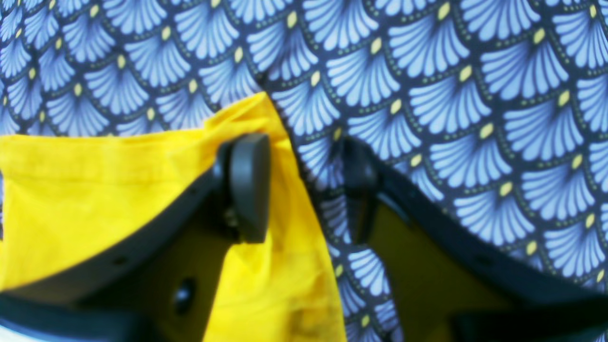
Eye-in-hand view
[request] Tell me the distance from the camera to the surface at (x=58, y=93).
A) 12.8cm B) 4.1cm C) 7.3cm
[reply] A
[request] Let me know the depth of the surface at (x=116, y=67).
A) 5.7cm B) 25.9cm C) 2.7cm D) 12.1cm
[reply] D
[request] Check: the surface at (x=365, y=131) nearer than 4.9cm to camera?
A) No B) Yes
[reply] A
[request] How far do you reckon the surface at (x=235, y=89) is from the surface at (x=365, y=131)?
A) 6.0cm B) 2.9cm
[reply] A
